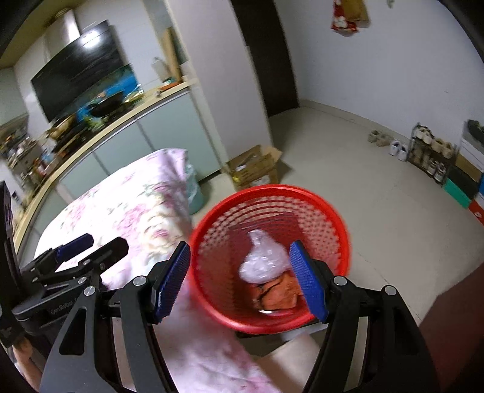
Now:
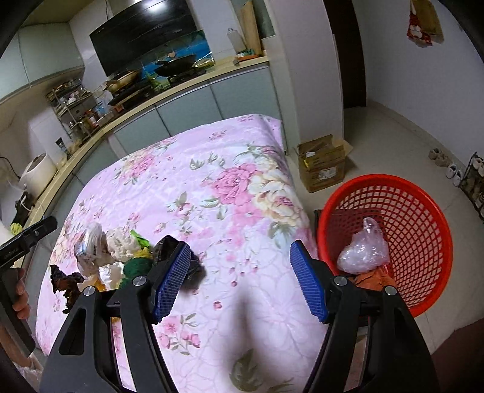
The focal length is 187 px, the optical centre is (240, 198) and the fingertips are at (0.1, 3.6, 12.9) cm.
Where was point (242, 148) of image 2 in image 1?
[141, 189]
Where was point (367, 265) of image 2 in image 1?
[268, 274]
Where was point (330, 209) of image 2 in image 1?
[200, 232]
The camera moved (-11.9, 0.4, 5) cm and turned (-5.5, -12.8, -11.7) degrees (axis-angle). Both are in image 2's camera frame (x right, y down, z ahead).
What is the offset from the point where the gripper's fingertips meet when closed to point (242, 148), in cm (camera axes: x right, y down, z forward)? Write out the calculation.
In image 1: (141, 189)
Lens distortion: too large to triangulate
Estimated depth ≈ 33.4 cm
Right of the camera ≈ 0.4 cm
Down from the camera ≈ -9.1 cm
Offset = (right, down, depth) − fingertips = (0.4, -9.1, 33.4) − (0.1, 3.6, 12.9) = (0.3, -12.7, 20.5) cm
Is that point where the fingertips would close? no
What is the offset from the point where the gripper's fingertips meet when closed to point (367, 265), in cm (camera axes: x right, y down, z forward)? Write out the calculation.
In image 1: (268, 274)
Lens distortion: too large to triangulate
Estimated depth ≈ 23.2 cm
Right of the camera ≈ 20.4 cm
Down from the camera ≈ 10.8 cm
Offset = (right, down, depth) − fingertips = (20.4, 10.8, 23.2) − (0.1, 3.6, 12.9) = (20.3, 7.2, 10.3) cm
Is that point where the fingertips would close? no
